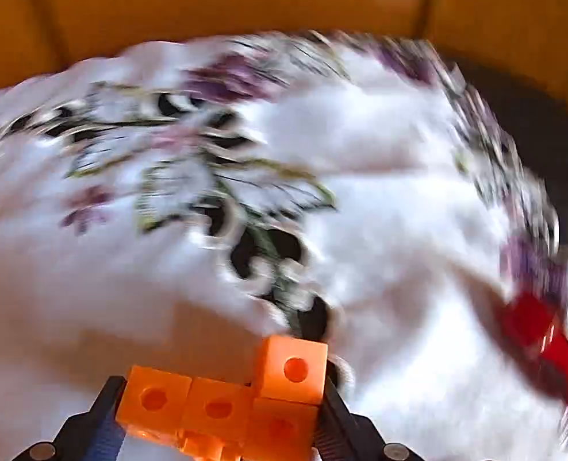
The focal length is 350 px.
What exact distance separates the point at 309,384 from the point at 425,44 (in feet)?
1.10

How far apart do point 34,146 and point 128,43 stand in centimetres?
16.4

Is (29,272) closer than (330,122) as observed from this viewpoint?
Yes

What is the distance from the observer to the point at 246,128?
0.19 metres

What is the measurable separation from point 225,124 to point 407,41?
0.22 meters

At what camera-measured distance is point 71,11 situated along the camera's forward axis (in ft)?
0.75

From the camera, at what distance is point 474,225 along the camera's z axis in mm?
176

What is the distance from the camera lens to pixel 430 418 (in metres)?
0.12

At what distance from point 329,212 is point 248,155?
0.05m

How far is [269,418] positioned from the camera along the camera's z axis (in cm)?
9.0

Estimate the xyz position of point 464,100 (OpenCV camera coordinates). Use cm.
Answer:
(14.8, -10.8, 24.5)

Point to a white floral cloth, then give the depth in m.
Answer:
(7, 301), 0.122 m

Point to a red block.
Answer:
(547, 346)

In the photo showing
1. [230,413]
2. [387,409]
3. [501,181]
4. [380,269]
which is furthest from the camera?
[501,181]

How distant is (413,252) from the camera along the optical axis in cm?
16.0

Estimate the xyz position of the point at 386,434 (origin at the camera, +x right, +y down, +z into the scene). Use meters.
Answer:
(0.042, 0.074, 0.114)

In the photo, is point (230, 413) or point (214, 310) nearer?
point (230, 413)

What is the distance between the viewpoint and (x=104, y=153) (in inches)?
6.80

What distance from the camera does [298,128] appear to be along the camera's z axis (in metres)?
0.20
